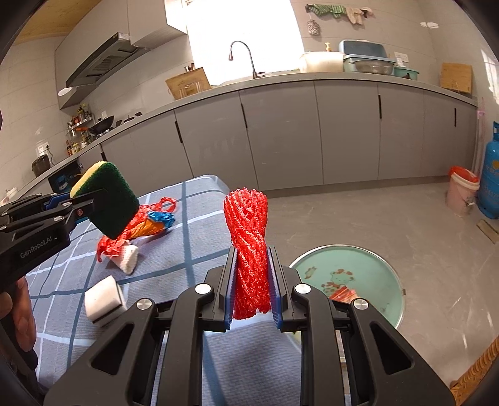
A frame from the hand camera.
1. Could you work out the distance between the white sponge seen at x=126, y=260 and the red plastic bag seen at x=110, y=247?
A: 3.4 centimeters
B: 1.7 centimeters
A: 3.4 centimeters
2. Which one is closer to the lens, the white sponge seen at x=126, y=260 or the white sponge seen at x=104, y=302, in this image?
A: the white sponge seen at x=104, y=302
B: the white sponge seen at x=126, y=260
A: the white sponge seen at x=104, y=302
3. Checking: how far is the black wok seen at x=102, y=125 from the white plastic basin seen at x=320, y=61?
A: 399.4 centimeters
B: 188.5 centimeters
B: 188.5 centimeters
